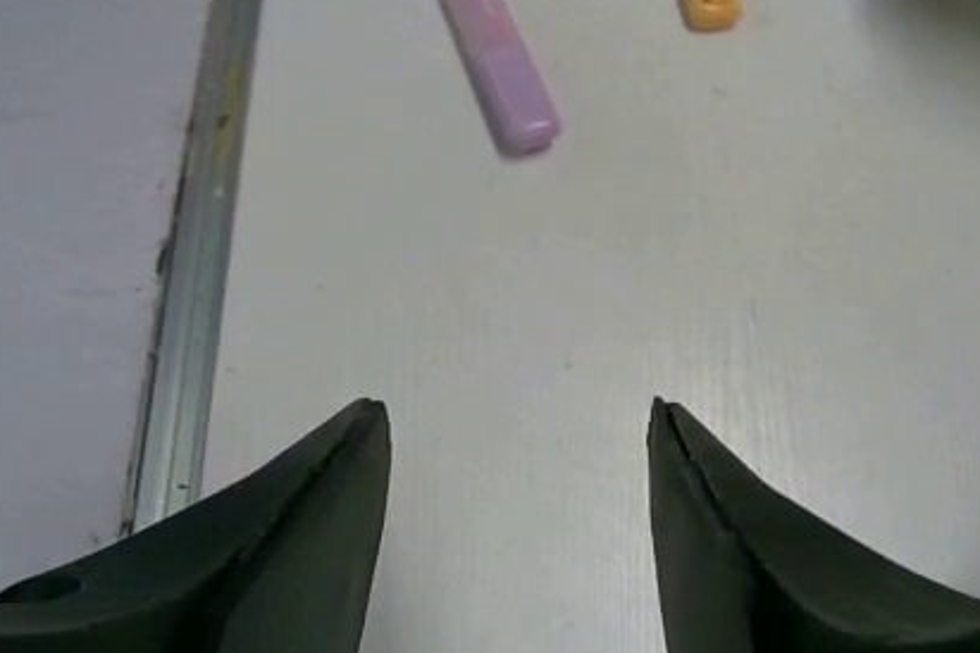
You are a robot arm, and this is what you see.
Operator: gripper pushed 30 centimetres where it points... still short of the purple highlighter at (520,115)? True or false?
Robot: False
